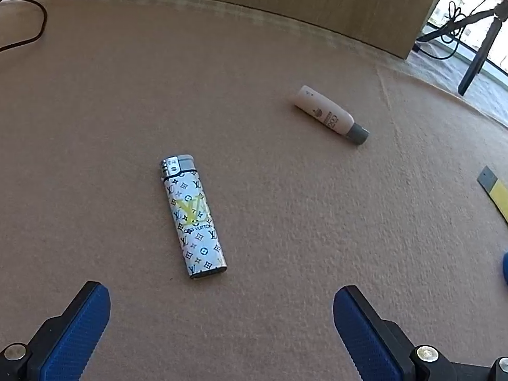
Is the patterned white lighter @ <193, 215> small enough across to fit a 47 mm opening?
yes
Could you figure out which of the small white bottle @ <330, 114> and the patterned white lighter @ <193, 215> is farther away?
the small white bottle
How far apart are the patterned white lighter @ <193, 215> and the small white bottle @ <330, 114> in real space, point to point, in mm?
approx. 151 mm
